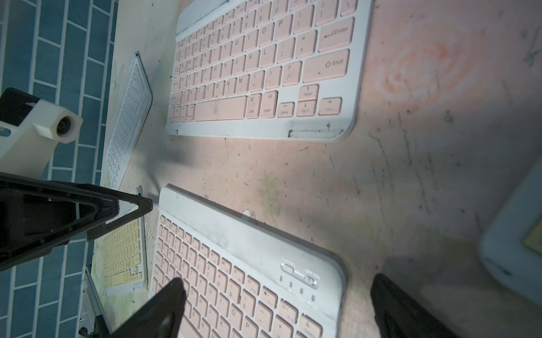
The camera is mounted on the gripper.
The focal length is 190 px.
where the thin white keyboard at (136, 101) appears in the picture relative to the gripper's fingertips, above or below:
Above.
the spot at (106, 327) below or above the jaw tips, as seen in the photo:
Below.
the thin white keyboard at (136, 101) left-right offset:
Left 25.7 cm.
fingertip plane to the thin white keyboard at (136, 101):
30.7 cm.
